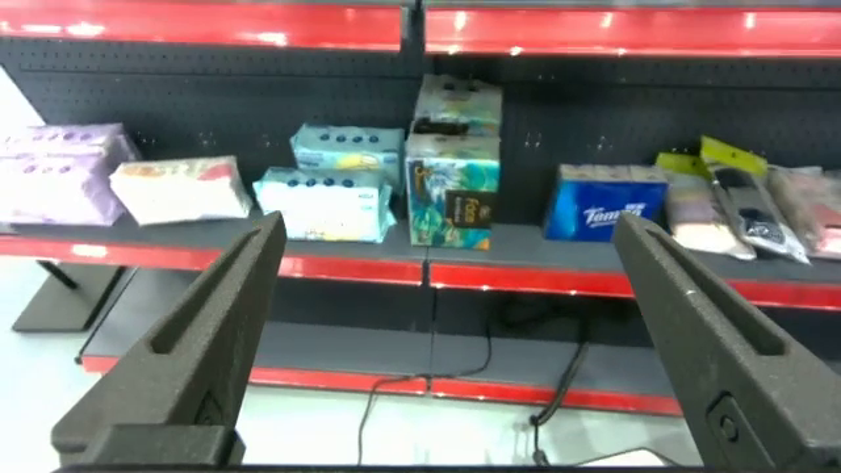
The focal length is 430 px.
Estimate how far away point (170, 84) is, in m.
0.806
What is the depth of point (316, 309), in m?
1.080
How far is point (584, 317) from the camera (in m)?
1.061
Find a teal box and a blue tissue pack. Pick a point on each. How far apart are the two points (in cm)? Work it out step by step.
Teal box: at (451, 162), depth ≈ 59.5 cm
Blue tissue pack: at (602, 191), depth ≈ 65.3 cm
Offset across the image ≈ 23.7 cm
Depth offset = 65.3 − 59.5 = 5.8 cm
Distance = √(offset across the image² + depth offset²) = √(23.7² + 5.8²) = 24.4 cm
